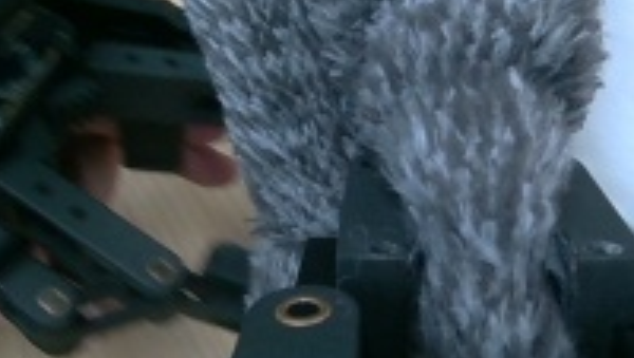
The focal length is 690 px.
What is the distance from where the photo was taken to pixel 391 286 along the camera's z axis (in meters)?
0.07

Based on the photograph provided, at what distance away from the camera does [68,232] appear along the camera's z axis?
0.517ft

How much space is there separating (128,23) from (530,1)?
14.4 centimetres

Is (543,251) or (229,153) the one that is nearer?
(543,251)

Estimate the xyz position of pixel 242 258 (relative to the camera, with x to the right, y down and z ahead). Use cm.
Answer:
(-1.6, 1.8, 16.2)

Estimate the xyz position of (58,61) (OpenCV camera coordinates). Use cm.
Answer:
(-6.4, -3.0, 18.1)

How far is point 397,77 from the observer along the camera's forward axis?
8.3 centimetres

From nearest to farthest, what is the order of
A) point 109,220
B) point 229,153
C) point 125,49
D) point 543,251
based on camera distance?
point 543,251
point 109,220
point 125,49
point 229,153

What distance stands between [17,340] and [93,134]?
0.12 m

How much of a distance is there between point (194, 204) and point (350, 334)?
22.6cm

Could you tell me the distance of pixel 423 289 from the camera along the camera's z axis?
0.246 feet

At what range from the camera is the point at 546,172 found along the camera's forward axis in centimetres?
7.7

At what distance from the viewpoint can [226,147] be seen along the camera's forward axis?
0.768ft

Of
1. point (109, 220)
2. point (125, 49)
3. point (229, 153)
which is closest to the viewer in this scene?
point (109, 220)

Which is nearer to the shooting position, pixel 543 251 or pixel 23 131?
pixel 543 251

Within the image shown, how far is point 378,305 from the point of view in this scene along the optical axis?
0.07 m

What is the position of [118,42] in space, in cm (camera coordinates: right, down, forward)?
(-5.4, -3.8, 19.7)

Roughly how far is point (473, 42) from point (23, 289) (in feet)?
0.37

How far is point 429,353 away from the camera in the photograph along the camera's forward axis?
2.88 inches

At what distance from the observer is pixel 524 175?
0.07 metres

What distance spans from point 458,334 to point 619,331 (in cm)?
1.8

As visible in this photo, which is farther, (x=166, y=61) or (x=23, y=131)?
(x=166, y=61)

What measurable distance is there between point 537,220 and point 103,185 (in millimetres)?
167
